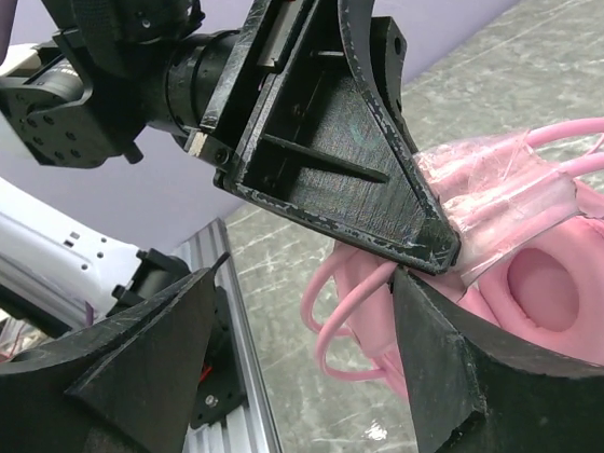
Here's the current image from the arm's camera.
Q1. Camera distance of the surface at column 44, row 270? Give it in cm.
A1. Maybe 41.2 centimetres.

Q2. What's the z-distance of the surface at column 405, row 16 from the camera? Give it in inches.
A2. Somewhere near 27.3 inches.

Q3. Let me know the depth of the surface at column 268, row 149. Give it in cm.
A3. Looks like 16.2 centimetres.

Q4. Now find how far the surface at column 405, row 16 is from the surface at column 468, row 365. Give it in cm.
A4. I get 73.7 centimetres.

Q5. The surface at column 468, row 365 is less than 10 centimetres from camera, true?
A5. Yes.

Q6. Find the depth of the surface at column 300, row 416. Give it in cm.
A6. 40.0 centimetres, roughly.

